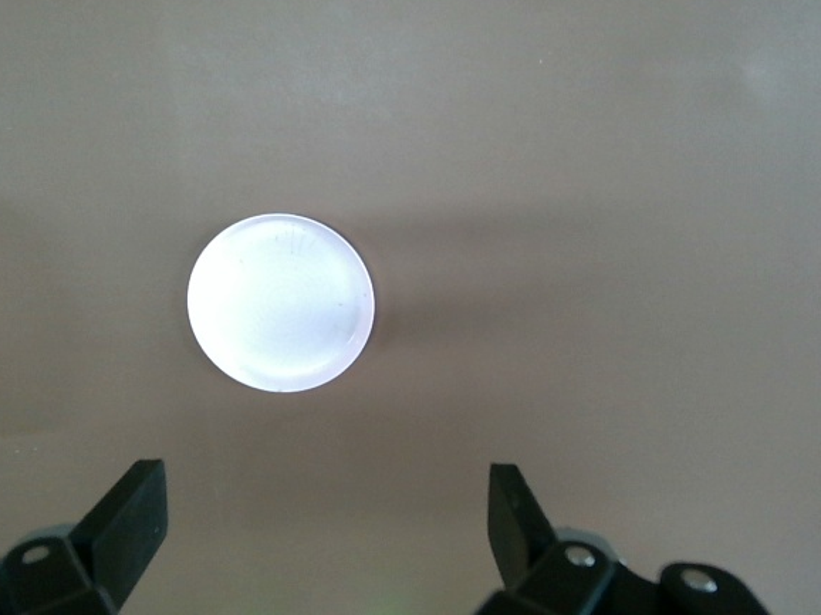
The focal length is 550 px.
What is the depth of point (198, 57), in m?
0.507
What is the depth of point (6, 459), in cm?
60.1
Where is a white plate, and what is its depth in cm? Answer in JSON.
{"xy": [279, 291], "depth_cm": 55.9}
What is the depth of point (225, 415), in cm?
59.2
